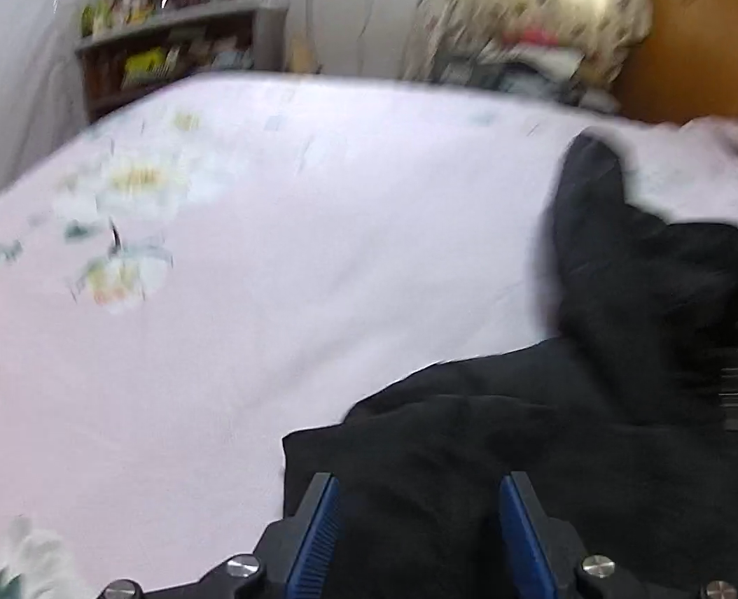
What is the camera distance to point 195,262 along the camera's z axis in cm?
27.4

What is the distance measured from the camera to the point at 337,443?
14.7 centimetres

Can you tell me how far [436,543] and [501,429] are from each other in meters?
0.047

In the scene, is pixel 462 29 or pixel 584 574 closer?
pixel 584 574

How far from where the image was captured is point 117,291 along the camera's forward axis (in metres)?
0.242

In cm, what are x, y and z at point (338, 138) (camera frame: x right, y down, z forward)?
(-4.1, -20.0, 51.0)

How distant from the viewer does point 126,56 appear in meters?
1.146

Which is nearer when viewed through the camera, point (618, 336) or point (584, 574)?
point (584, 574)

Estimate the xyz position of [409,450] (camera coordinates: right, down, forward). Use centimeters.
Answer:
(1.3, 4.9, 13.5)

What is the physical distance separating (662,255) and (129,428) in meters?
0.390

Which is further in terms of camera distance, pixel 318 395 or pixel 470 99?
pixel 470 99

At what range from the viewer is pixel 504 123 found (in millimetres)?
679

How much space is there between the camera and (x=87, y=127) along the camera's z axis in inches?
46.52

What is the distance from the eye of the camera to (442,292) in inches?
10.82

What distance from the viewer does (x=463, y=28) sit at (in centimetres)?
137.4

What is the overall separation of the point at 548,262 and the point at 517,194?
138mm

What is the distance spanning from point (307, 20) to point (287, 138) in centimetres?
128.6

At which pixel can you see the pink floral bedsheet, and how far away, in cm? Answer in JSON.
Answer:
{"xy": [144, 325], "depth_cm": 22.4}

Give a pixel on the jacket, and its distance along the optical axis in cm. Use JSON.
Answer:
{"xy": [669, 450], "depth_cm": 13.4}
